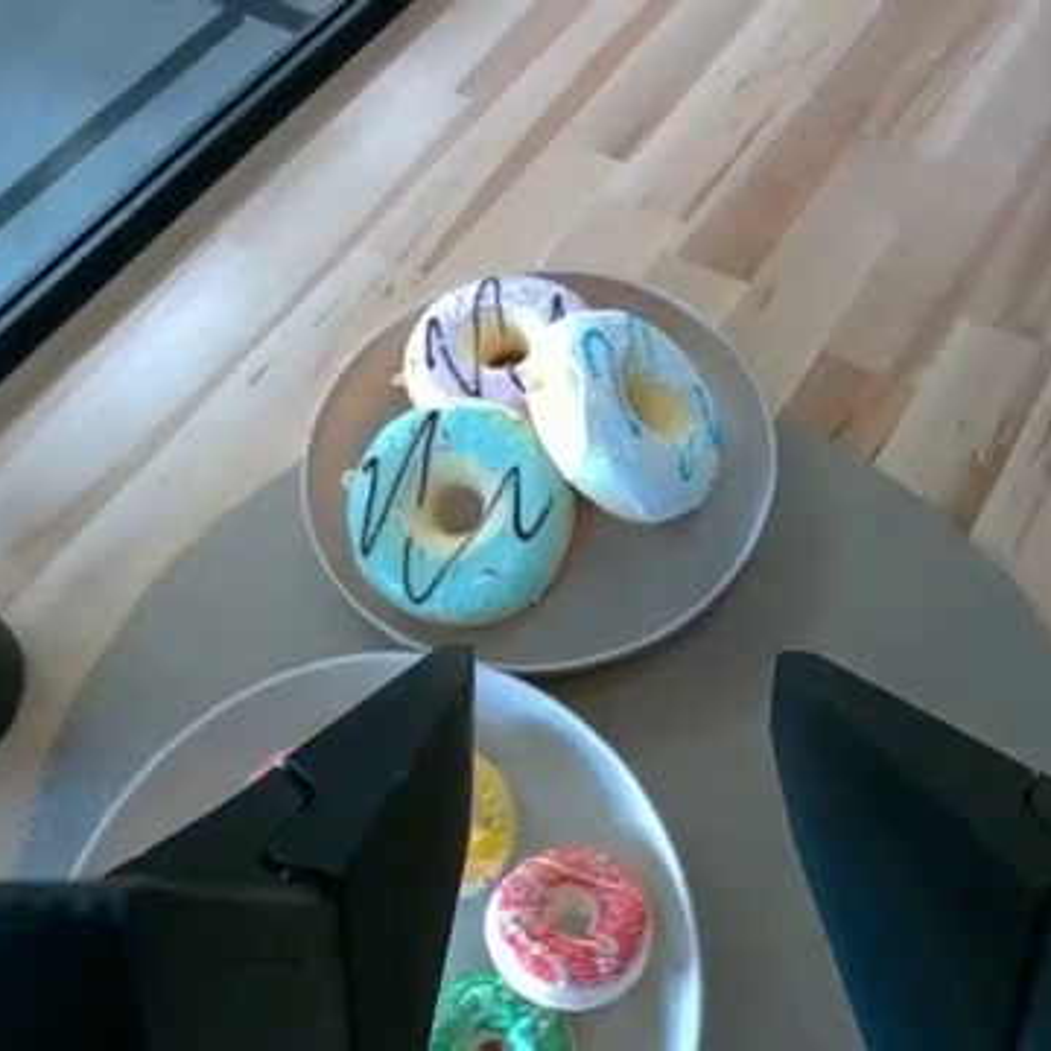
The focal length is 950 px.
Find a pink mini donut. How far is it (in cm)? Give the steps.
Pixel: (564, 918)
Endpoints: (512, 871), (630, 989)
Size in the image = √((630 − 512)² + (989 − 871)²) = 167 px
Physical size ≈ 4.8 cm
Distance from the camera = focal length × physical size ÷ size in the image = 950 × 4.8 ÷ 167 = 27.3 cm
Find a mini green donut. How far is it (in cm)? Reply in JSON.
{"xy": [480, 1005], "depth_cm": 28.0}
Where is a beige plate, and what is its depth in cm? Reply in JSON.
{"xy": [643, 579], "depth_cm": 35.9}
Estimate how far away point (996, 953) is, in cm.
6.5
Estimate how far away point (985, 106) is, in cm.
48.4
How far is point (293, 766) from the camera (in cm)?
7.5
